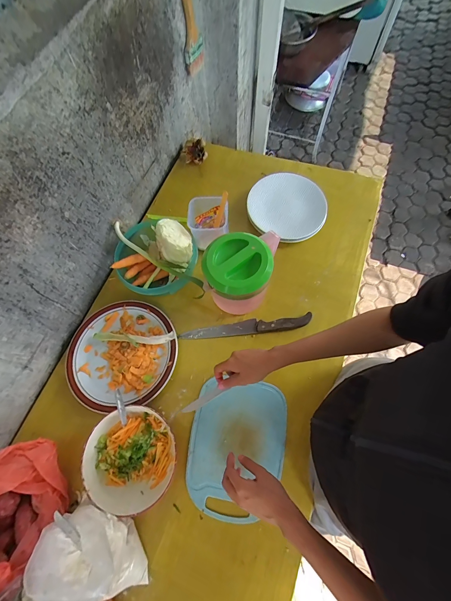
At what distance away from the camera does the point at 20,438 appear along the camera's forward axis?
1.902 ft

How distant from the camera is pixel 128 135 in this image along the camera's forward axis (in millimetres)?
638

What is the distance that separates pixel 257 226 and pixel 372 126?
216.7 centimetres

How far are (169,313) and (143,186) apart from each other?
1.222ft

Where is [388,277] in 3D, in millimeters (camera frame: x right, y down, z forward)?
(948, -134, 1583)

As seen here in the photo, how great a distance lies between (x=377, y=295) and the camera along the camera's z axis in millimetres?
1524

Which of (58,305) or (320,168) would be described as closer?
(58,305)

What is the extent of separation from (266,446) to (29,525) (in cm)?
44.5

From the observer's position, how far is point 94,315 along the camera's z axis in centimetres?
64.3

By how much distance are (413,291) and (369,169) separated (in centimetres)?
99.2

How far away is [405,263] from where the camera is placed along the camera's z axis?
1.618m

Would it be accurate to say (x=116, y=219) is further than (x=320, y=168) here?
No

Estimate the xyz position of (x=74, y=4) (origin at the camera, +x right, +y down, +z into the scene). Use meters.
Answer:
(-0.246, -0.482, 0.442)

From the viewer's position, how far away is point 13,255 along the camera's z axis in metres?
0.455

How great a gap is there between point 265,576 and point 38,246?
70.8 cm

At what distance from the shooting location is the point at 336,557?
358 millimetres

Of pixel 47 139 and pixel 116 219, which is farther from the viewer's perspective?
pixel 116 219

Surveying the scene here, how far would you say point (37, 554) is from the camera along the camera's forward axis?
14.51 inches

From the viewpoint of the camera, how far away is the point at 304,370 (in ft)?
1.906

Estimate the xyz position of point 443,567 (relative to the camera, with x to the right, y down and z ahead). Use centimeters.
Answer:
(14.4, 17.8, 18.1)

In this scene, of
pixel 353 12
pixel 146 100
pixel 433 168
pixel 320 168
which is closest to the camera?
pixel 146 100

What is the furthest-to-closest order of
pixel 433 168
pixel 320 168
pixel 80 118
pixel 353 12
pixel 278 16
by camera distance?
pixel 433 168 → pixel 353 12 → pixel 278 16 → pixel 320 168 → pixel 80 118

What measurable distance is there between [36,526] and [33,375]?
0.273m
